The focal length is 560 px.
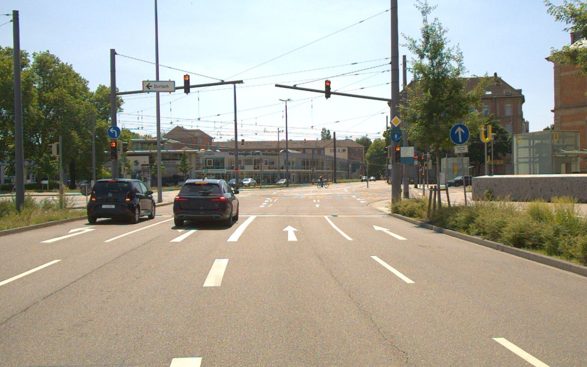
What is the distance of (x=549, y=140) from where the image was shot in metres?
37.8

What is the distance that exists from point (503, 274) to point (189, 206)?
35.6ft

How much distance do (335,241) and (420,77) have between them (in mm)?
8086

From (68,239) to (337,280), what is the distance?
8355 millimetres

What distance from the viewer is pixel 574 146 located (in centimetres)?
3861

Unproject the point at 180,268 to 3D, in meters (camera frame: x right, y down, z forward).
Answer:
(-1.94, 1.40, 9.75)

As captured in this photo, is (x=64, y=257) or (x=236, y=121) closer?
(x=64, y=257)

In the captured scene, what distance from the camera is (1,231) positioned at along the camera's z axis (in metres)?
15.2

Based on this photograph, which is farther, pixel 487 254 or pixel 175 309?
pixel 487 254

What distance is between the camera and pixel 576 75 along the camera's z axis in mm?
9670

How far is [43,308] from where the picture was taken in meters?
6.68

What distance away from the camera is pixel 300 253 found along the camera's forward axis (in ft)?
38.5

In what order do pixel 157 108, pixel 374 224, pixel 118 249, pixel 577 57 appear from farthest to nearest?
pixel 157 108 > pixel 374 224 > pixel 118 249 > pixel 577 57

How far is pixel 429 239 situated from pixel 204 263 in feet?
21.5

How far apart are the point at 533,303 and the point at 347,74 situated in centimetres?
2252

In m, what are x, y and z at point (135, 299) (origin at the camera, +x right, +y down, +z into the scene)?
(-2.03, 1.42, 7.29)

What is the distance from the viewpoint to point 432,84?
1971 cm

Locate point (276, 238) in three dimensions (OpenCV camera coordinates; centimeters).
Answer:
(-44, 138, 1472)

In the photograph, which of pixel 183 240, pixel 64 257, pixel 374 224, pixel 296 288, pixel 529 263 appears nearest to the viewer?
pixel 296 288

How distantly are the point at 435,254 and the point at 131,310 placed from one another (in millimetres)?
6913

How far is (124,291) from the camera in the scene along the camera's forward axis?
776 cm

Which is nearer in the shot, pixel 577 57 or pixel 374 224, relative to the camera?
pixel 577 57

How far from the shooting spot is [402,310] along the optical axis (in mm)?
6654
